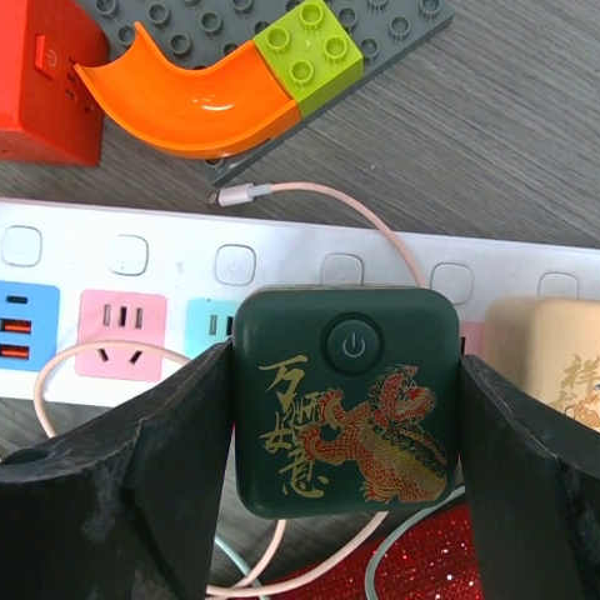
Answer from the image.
If you guide a person sharing the camera's view toward the white power strip by clock directions, with 12 straight ahead, is it closer to 3 o'clock or 9 o'clock?
A. 9 o'clock
B. 3 o'clock
-> A. 9 o'clock
If tape were laid horizontally from the left edge of the picture, which would it reach only using more tape, the dark green plug or the white power strip?
A. the dark green plug
B. the white power strip
-> A. the dark green plug
Relative to the white power strip, does the dark green plug belong to the foreground or the background of the shot?
A. the background
B. the foreground
-> B. the foreground
Suppose someone stood far beyond both objects, looking straight back toward the camera. Which would be nearer to them, the white power strip or the dark green plug?
A. the dark green plug
B. the white power strip
-> B. the white power strip
